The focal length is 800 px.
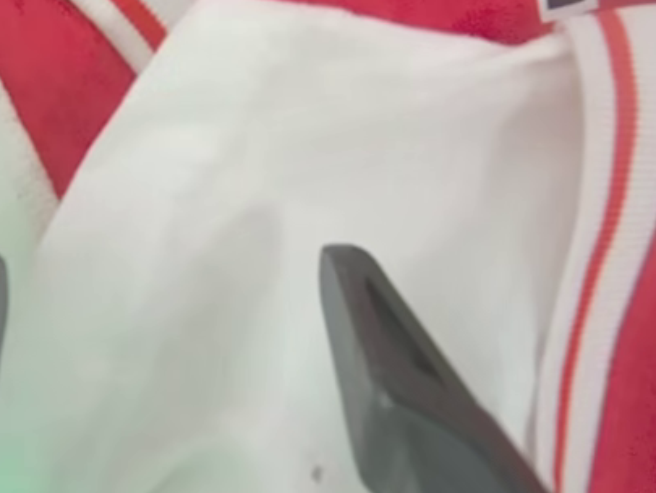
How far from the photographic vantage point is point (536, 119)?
13.2 cm

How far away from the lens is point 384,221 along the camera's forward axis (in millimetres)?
129

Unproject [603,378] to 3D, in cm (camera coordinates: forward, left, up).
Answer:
(13.1, -4.0, -1.9)

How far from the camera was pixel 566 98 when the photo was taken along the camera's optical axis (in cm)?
13.2

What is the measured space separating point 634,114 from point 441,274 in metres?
0.036

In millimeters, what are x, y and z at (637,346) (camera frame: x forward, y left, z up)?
(131, -45, -14)

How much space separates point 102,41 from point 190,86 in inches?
0.80

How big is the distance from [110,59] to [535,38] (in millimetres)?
74

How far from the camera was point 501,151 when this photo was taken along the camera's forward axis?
5.19 inches

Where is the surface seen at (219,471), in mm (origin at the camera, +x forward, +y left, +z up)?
(121, 16, -33)

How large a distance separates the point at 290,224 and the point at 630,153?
0.165 feet

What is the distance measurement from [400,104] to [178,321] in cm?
4.9

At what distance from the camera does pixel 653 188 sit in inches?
4.97

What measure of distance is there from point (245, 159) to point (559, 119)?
5.0cm

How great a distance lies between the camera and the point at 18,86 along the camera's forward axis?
0.121 metres

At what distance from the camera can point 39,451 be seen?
11.4 centimetres

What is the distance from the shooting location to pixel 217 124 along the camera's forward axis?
119mm

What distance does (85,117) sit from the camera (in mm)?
125
